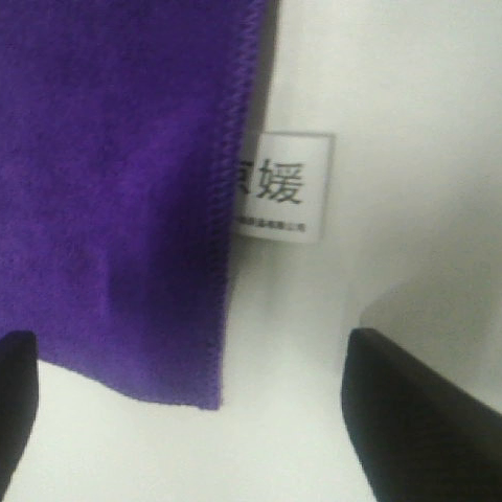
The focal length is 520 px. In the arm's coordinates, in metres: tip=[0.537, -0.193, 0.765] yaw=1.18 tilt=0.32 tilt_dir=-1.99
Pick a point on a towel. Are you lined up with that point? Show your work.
Towel: pixel (48, 143)
Going straight down, the gripper lands at: (203, 343)
Offset right in the image ≈ -0.041 m
Offset up in the image ≈ 0.046 m
Image right, in the arm's axes = (cos(yaw), sin(yaw)) = (cos(1.18), sin(1.18)) = (0.381, 0.925)
Image up, in the arm's axes = (-sin(yaw), cos(yaw)) = (-0.925, 0.381)
Move = offset right × image right + offset up × image up = -0.041 × (0.381, 0.925) + 0.046 × (-0.925, 0.381) = (-0.058, -0.020) m
Target = tip + move = (0.537, -0.193) + (-0.058, -0.020) = (0.479, -0.213) m
Length of the move = √((-0.058)² + (-0.020)²) = 0.061 m
Lined up (within 0.02 m)? 0.061 ≥ 0.02, so no
